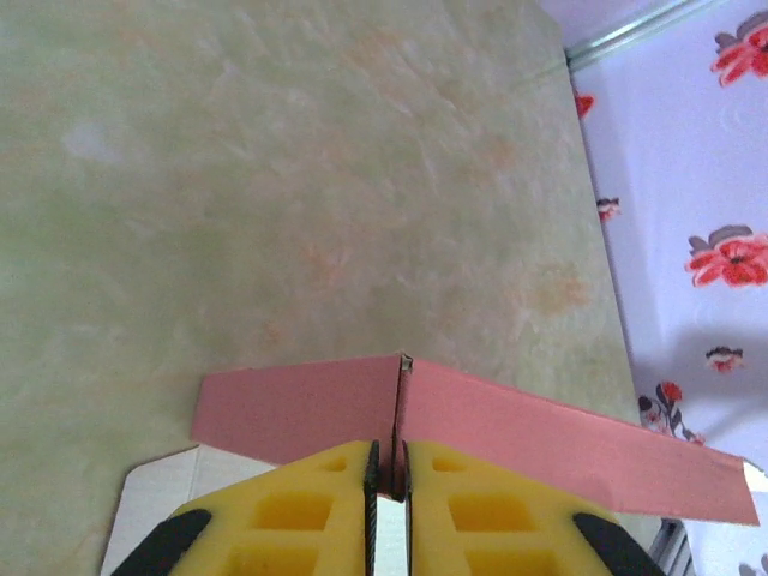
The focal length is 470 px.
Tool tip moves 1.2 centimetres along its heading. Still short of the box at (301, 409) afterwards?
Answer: yes
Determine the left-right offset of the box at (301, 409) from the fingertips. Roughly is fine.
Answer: 2 centimetres to the left
